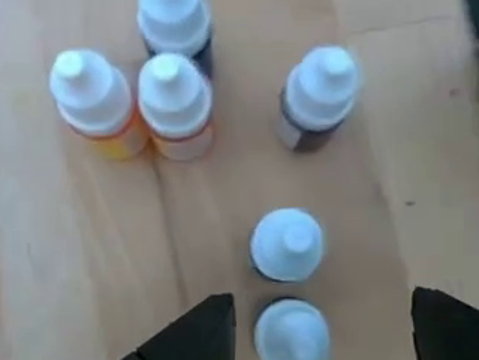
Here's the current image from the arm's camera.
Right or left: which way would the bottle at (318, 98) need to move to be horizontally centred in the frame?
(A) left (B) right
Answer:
A
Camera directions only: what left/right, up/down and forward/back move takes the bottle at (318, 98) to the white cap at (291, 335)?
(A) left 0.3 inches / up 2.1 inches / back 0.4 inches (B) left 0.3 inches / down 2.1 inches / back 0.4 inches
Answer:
B
